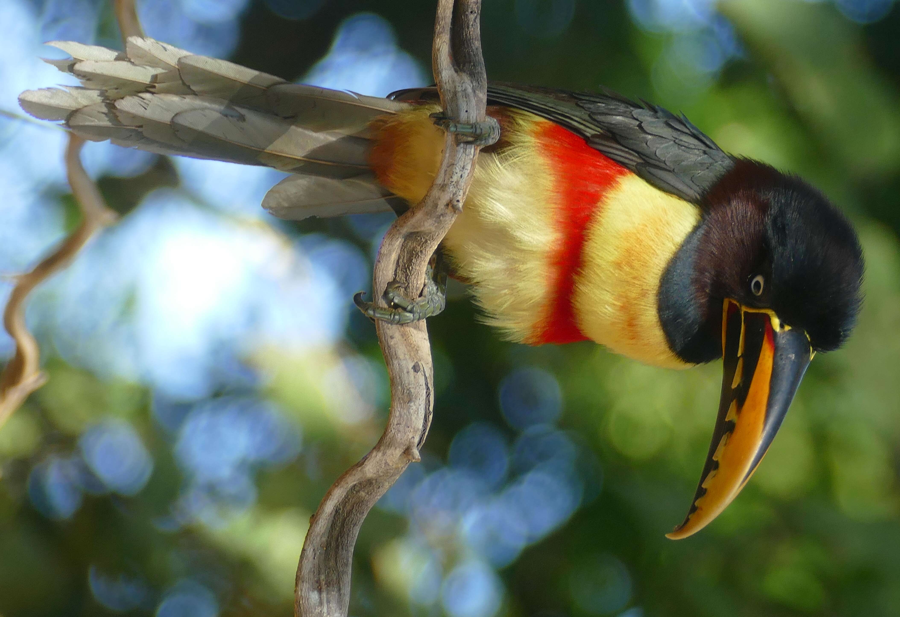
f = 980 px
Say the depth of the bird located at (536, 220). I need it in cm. ~36.6 cm
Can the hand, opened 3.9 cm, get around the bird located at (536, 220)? No
